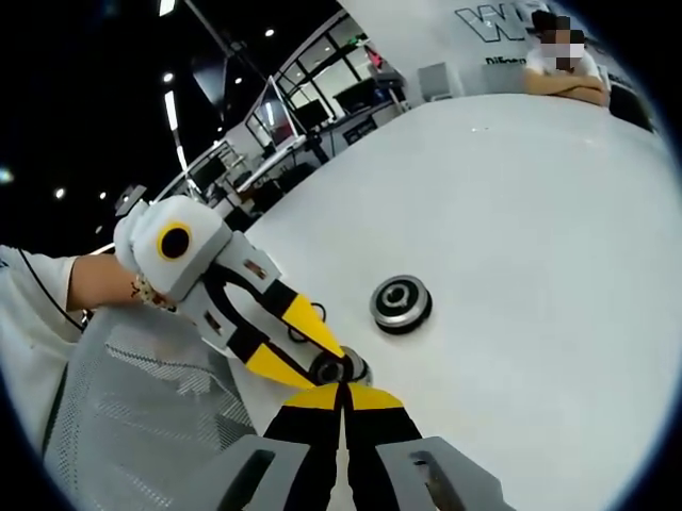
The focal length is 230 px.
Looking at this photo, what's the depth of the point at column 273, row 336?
217 millimetres.

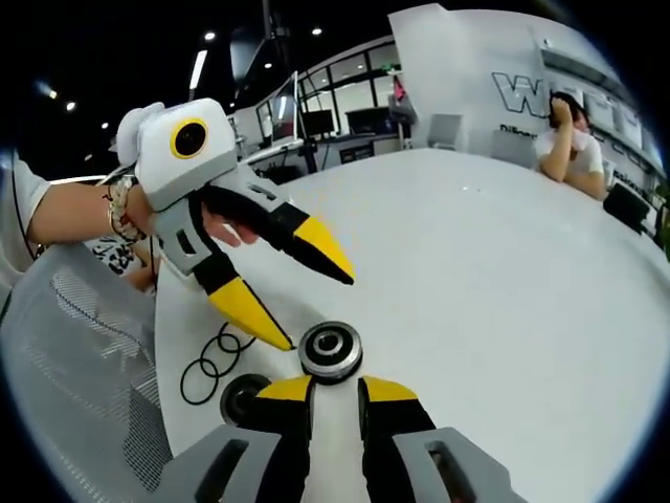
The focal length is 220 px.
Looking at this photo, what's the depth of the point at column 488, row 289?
172 millimetres.

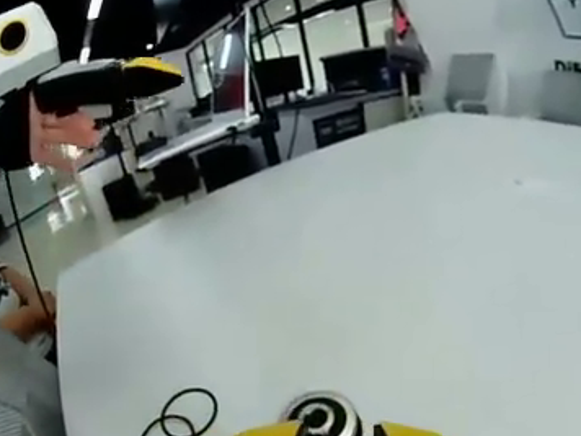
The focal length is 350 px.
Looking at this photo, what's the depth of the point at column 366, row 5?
3239 millimetres.

